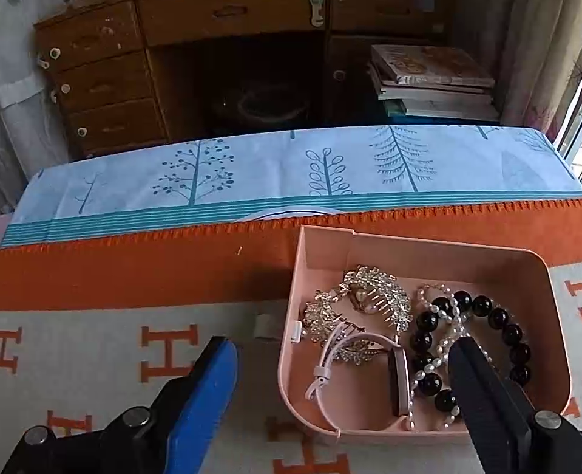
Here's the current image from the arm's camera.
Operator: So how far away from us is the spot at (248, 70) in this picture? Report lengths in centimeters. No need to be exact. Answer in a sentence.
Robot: The spot at (248, 70) lies at roughly 127 centimeters from the camera.
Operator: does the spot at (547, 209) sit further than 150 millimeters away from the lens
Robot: yes
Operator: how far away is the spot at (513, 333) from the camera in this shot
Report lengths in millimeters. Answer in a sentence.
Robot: The spot at (513, 333) is at a depth of 215 millimeters.
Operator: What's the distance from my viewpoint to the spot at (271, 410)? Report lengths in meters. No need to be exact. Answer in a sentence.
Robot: The spot at (271, 410) lies at roughly 0.22 meters from the camera.
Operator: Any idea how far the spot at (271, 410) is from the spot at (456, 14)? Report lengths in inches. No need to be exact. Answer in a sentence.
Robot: A string stretched from the spot at (271, 410) to the spot at (456, 14) would measure 41 inches.
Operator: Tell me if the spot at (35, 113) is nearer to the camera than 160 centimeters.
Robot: yes
